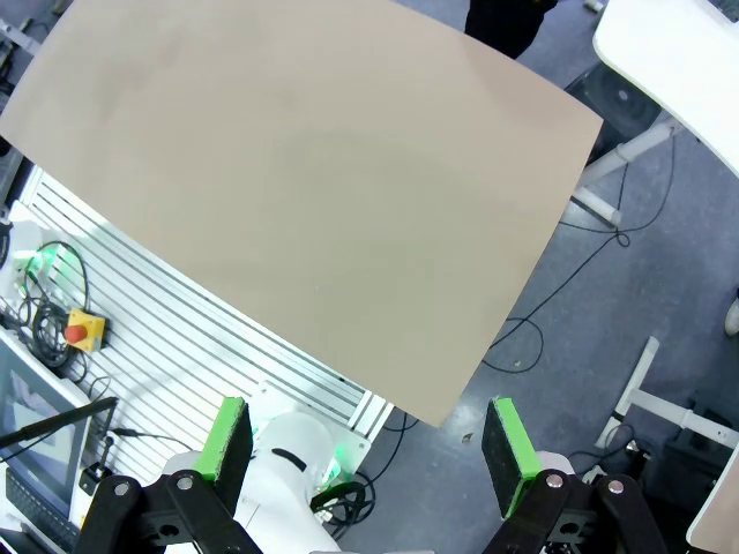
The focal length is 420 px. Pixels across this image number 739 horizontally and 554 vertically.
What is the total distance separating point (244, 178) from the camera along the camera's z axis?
2.078ft

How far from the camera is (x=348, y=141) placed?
62.9 cm

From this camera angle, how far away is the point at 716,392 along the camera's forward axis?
144.7 centimetres

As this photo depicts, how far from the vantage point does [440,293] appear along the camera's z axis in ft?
2.041

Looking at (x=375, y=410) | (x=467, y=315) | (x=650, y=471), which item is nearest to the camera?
(x=467, y=315)

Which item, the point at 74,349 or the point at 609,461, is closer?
the point at 74,349

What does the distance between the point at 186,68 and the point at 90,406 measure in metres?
0.655

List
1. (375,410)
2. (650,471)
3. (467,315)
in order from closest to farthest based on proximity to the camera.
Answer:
1. (467,315)
2. (375,410)
3. (650,471)

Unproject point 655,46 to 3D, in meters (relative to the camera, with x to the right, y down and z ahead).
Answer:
(0.592, -0.499, 0.620)

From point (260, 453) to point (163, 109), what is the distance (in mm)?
610

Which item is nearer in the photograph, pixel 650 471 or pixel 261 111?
pixel 261 111

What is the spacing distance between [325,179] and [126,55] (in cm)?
51.8

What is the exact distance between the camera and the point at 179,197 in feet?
2.089

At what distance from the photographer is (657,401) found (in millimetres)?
1237

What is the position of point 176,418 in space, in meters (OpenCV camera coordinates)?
(-0.405, 0.275, 0.775)

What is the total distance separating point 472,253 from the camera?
2.039 feet

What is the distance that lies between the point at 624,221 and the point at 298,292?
1.464 m

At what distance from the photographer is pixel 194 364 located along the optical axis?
0.773 metres

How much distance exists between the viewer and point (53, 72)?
655mm

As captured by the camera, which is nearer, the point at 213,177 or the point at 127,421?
the point at 213,177

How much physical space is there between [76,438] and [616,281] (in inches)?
72.83

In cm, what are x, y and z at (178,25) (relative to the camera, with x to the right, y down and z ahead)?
(-37.8, -51.0, 64.5)

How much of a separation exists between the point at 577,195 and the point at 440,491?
4.210 ft
